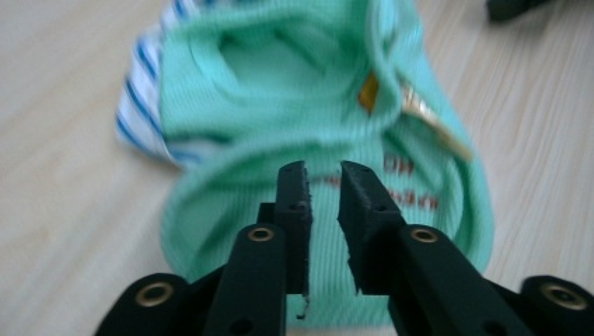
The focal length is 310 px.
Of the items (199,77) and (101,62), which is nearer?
(199,77)

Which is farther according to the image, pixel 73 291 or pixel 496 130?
pixel 496 130

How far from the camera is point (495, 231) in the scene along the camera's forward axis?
0.14m

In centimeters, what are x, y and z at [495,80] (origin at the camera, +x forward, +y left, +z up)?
(18.1, -11.9, 5.3)

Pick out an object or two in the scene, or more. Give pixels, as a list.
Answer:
- small paper tag (427, 119)

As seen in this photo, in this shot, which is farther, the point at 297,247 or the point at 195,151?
the point at 195,151

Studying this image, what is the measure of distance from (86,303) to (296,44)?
150 millimetres

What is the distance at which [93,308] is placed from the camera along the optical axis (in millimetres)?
118

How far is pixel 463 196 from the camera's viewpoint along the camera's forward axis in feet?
0.47

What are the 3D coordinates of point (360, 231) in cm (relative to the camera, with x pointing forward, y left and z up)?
(7.8, -1.6, -1.6)

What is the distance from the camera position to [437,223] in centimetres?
14.2

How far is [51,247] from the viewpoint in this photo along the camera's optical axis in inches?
4.92

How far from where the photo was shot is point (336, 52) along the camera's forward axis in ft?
0.51

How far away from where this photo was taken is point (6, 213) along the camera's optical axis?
5.05 inches

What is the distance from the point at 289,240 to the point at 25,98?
0.16 m

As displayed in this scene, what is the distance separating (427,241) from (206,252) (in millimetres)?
75

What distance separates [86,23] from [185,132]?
10.3 cm

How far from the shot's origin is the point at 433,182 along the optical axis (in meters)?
0.15
